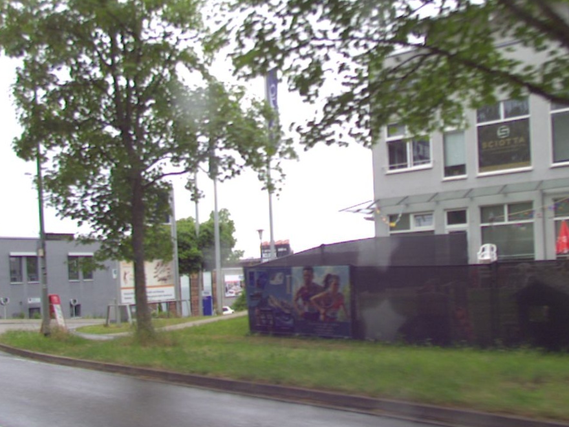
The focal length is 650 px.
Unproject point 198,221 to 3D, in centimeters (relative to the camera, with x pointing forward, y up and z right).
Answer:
(2571, -33, -343)

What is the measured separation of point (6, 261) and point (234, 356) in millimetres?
38248

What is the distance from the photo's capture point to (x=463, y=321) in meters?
13.3

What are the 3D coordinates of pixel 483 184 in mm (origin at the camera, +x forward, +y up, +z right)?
(23448, 983, 7181)

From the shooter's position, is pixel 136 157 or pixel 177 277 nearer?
pixel 136 157

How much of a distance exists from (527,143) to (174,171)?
13865mm

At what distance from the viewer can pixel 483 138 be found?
23.7m

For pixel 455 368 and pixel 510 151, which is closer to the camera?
pixel 455 368

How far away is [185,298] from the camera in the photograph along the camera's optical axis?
24.0 m

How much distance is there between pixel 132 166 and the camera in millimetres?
14123

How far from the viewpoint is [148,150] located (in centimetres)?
1294

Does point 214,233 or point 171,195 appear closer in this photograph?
point 171,195

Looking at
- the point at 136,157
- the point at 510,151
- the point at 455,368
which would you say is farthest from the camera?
the point at 510,151

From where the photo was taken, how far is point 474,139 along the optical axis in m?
23.9

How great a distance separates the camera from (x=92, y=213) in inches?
552

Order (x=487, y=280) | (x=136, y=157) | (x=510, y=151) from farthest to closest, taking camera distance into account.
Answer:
1. (x=510, y=151)
2. (x=136, y=157)
3. (x=487, y=280)

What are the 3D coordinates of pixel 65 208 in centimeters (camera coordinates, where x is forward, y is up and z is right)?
(1337, 9, -453)

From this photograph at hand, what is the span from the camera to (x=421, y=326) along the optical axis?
14037 millimetres

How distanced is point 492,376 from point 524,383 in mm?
412

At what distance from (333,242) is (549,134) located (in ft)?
27.5

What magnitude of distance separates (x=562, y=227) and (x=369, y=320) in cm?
974

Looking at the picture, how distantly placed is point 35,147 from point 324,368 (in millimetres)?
10431

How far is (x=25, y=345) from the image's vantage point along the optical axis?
14.4m
